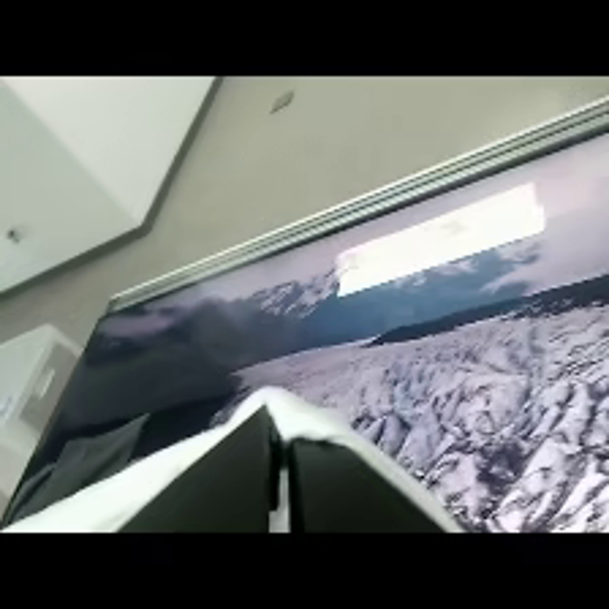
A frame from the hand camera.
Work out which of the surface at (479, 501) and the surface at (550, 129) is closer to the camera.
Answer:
the surface at (479, 501)
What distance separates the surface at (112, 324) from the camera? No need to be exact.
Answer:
1.38 metres
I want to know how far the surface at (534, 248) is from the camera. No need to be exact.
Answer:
0.83 metres
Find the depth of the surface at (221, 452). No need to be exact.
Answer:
0.13 metres
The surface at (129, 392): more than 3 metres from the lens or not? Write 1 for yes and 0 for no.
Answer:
0
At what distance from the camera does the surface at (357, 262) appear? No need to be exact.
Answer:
1.02 metres
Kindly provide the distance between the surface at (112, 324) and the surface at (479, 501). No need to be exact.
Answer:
0.93 metres
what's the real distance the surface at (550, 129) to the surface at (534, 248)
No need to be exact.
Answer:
0.24 metres
